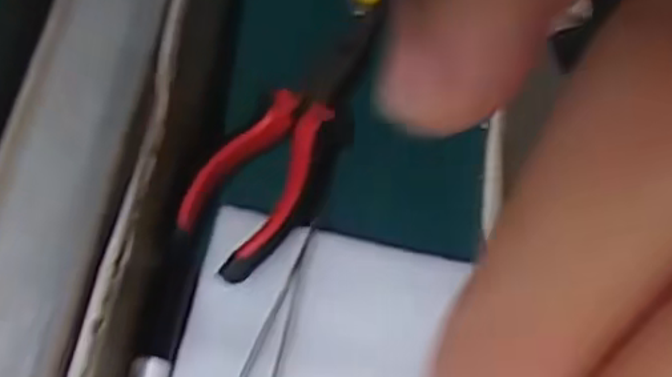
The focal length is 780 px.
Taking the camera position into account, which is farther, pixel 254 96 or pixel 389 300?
pixel 254 96

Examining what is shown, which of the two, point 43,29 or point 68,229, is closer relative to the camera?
point 68,229

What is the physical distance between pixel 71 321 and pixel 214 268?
0.069 m

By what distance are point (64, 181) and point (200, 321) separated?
0.079m

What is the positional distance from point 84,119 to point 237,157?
0.071 m

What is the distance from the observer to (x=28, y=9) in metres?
0.342

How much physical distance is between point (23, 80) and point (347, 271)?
0.157 m

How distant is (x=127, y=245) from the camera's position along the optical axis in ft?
0.945

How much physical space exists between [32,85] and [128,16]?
1.90 inches

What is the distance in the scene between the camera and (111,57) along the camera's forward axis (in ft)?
1.036

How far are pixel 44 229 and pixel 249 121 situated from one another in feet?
0.358

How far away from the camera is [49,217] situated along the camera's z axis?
0.290 m

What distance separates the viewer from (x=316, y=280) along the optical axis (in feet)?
1.088

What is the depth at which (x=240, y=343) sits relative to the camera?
0.320 metres

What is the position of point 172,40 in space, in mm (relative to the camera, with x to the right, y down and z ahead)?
(-70, -64, 337)

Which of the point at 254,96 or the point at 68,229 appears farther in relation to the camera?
the point at 254,96

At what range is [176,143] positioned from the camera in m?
0.322

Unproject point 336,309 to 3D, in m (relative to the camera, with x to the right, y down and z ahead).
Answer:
(0.000, 0.050, 0.326)

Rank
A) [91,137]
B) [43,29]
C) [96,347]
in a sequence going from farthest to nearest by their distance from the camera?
[43,29] > [91,137] > [96,347]

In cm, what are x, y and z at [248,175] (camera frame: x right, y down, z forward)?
(-4.0, -0.6, 35.4)

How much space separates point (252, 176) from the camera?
35.5 centimetres

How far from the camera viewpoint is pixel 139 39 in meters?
0.319

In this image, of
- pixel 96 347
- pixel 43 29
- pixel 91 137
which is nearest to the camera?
pixel 96 347
